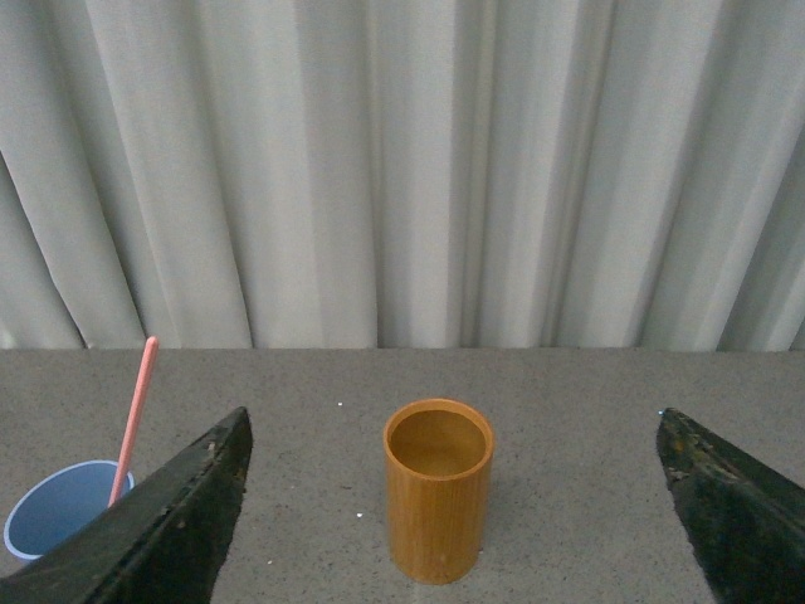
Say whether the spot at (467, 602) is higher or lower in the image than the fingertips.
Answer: lower
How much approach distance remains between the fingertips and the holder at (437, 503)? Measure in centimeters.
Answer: 16.3
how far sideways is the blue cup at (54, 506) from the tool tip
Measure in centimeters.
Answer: left: 26.7
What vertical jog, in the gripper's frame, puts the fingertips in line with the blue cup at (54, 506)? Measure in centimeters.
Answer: down: 24.2
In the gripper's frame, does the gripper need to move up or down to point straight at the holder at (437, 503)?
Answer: down
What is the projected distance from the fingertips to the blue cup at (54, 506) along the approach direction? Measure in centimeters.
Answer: 16.8
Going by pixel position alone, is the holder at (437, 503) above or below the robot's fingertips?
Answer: below
